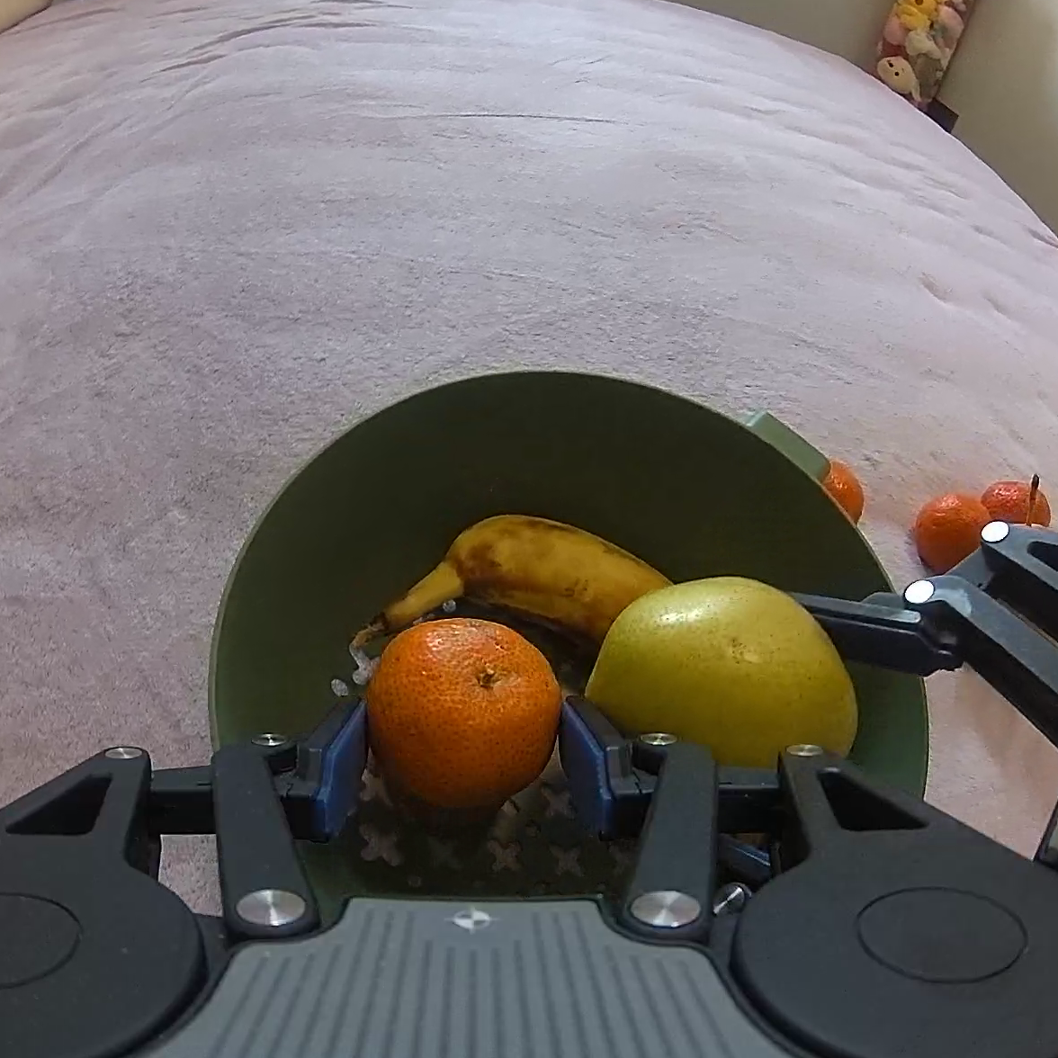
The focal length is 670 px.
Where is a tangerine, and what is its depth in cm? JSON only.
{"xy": [463, 713], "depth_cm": 13.6}
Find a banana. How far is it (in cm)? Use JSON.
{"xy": [540, 572], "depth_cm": 22.3}
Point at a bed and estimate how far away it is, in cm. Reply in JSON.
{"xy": [198, 268], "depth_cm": 34.3}
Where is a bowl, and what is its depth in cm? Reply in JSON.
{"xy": [323, 529], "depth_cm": 19.0}
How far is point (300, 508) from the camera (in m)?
0.181
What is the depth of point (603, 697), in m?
0.156
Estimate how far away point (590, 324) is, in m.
0.346
